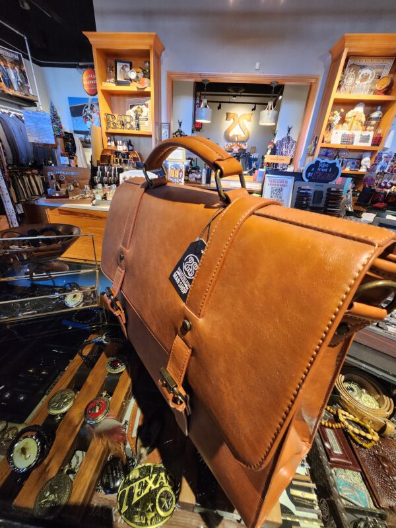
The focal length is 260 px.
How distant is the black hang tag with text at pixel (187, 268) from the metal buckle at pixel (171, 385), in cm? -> around 14 cm
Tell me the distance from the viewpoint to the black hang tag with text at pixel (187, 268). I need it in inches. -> around 13 in
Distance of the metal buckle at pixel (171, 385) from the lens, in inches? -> around 12 in
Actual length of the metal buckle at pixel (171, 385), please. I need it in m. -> around 0.05 m
